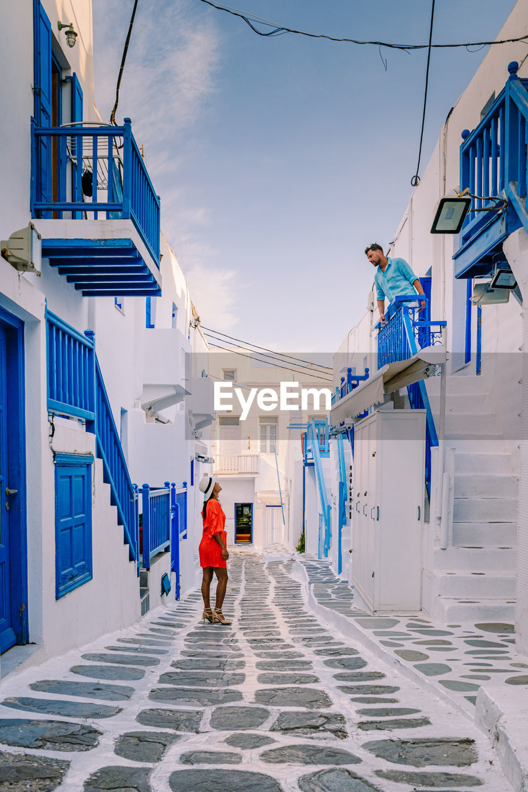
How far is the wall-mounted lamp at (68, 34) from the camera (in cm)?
691.4
